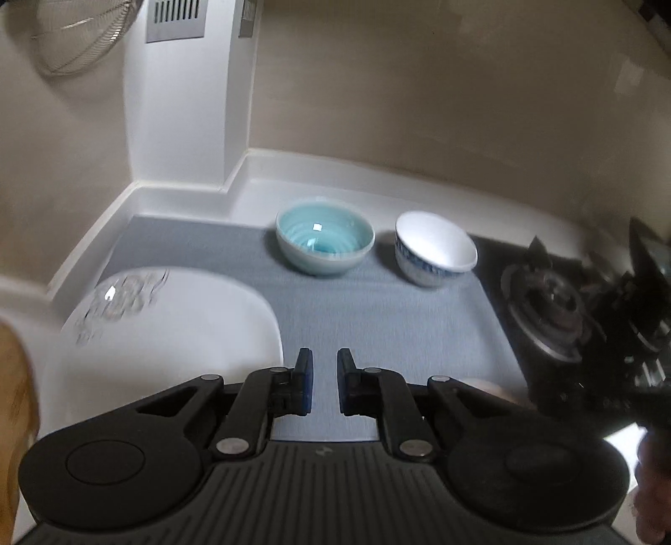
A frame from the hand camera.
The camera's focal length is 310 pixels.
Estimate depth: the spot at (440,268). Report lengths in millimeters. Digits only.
349
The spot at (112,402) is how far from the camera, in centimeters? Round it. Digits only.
21
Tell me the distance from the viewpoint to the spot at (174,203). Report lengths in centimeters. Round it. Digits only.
40
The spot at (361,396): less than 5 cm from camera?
No.
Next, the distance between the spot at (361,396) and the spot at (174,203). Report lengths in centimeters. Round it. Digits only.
41
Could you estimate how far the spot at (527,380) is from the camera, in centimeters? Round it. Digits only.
31
